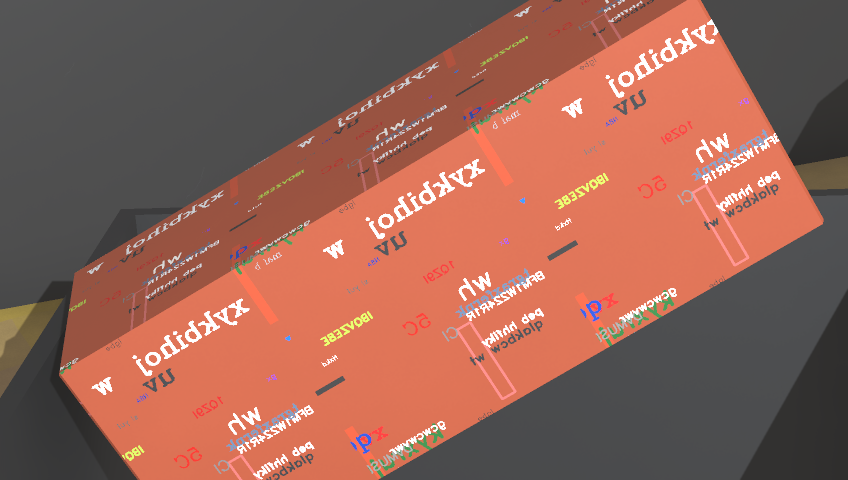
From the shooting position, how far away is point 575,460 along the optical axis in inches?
28.19

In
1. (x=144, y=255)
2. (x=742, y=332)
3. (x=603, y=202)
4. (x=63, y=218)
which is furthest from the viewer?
(x=63, y=218)

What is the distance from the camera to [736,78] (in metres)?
0.545

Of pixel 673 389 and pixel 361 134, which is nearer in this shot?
pixel 361 134

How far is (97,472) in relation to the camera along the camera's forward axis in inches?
25.22

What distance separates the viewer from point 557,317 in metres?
0.566

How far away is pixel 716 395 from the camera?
70.3 cm

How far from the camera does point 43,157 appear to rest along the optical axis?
107.2 cm

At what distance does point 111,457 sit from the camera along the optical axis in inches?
25.91

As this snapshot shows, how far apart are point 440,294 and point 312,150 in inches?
2.55

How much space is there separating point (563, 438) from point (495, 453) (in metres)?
0.024

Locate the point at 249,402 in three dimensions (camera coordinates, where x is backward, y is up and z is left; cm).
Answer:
(-56.7, -4.3, 4.7)

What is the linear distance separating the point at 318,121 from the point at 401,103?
53.0 centimetres

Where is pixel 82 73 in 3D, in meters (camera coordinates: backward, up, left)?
(-1.065, 0.084, 0.171)

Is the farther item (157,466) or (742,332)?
(742,332)

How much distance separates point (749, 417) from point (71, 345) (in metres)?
0.245

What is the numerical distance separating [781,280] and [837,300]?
1.9cm

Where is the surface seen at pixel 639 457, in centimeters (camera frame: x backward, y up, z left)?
(-71.4, -7.3, -7.2)

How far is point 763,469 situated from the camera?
0.711 metres

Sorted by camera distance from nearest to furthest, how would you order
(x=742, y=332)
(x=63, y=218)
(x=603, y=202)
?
(x=603, y=202) < (x=742, y=332) < (x=63, y=218)

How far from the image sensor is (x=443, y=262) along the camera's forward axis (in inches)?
21.92

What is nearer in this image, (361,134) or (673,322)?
(361,134)

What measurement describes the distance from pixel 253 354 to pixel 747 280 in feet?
0.646
